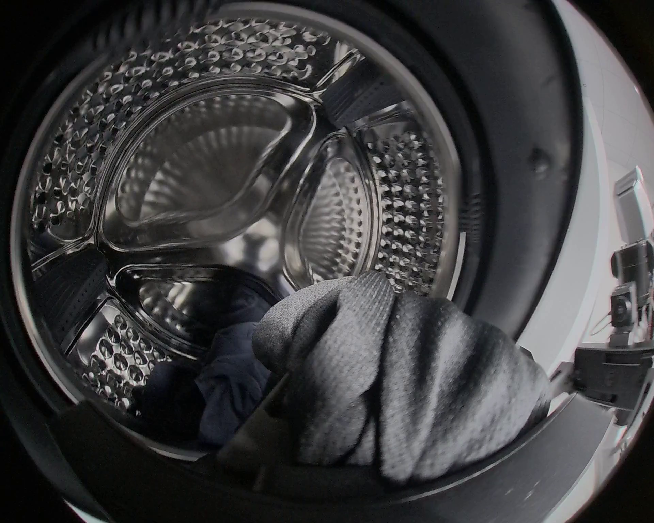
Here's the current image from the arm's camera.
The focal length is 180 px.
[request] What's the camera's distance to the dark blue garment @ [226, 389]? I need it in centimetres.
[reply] 13.6
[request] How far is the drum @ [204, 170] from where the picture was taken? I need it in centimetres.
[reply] 19.9
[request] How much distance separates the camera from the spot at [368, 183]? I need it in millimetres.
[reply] 344
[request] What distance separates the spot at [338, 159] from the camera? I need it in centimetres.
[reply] 29.6
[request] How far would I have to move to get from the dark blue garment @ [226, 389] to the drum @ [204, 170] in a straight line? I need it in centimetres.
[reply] 27.0
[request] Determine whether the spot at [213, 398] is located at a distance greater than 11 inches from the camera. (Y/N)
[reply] N
